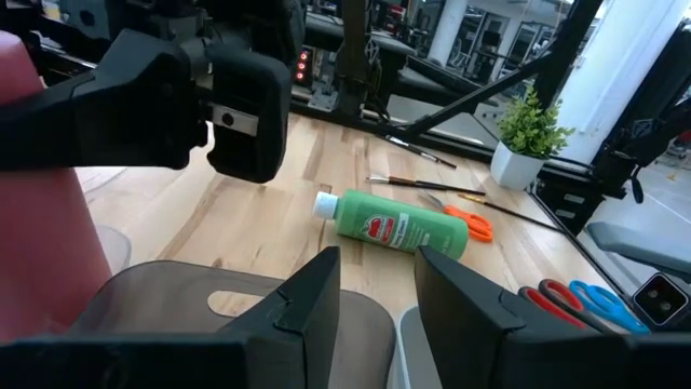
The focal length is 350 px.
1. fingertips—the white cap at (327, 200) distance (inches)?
It measures 10.2 in.
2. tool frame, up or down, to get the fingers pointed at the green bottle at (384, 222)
You'd move down.
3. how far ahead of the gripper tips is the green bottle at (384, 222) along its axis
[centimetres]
About 22.9 cm along the axis.
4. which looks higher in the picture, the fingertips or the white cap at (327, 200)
In the picture, the white cap at (327, 200) appears higher than the fingertips.
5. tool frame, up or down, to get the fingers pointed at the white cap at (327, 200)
It's down in the gripper's frame.
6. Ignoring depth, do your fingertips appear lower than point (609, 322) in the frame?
No.
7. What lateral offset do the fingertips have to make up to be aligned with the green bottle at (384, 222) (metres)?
From here, 0.026 m right.
